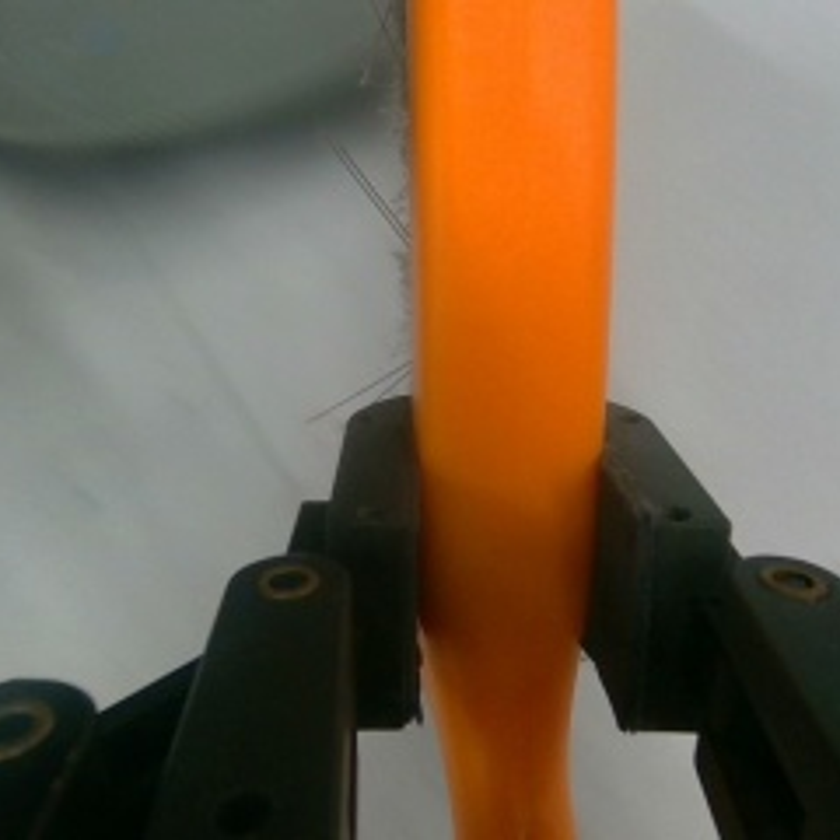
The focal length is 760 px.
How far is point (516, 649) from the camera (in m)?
0.092
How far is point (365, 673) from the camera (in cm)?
7.9
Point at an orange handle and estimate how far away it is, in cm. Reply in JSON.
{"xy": [512, 57], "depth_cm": 7.9}
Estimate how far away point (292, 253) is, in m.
0.185
